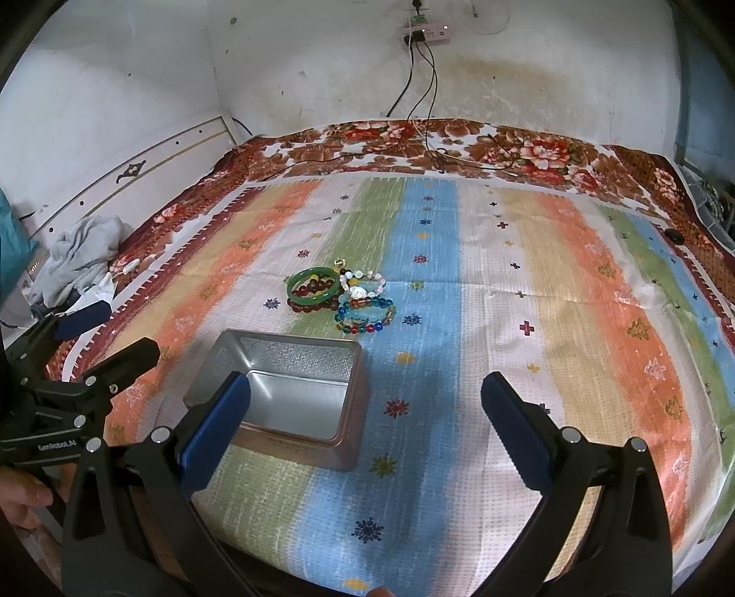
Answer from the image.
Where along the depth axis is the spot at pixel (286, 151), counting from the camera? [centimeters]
92.1 cm
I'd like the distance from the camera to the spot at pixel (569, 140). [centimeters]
67.4 cm
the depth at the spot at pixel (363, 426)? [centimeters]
23.5 cm
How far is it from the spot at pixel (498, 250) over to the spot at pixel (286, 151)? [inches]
34.0 in
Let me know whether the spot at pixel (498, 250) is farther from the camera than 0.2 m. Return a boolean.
True
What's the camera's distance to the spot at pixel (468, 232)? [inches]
17.7 in
